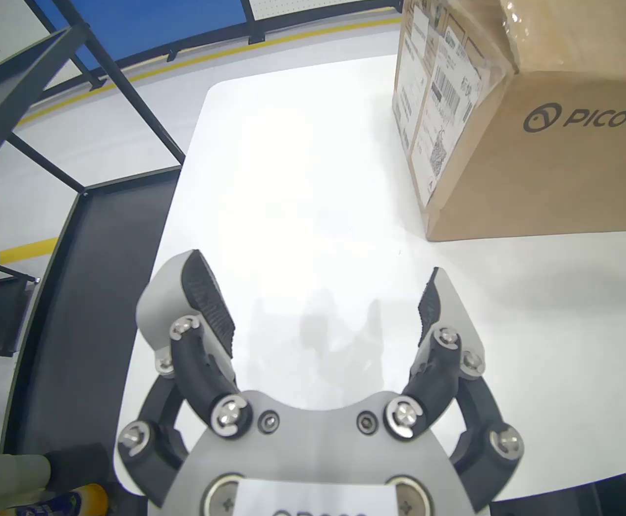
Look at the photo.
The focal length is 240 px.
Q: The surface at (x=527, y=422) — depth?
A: ~16.7 centimetres.
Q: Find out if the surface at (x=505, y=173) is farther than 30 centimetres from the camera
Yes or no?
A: No.
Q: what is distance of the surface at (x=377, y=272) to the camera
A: ~23.6 centimetres.
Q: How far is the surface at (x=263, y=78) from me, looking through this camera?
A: ~41.8 centimetres.
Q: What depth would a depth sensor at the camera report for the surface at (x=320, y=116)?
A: ~35.1 centimetres.
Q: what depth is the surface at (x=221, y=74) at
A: ~162.8 centimetres.
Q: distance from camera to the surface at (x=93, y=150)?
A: ~145.9 centimetres.
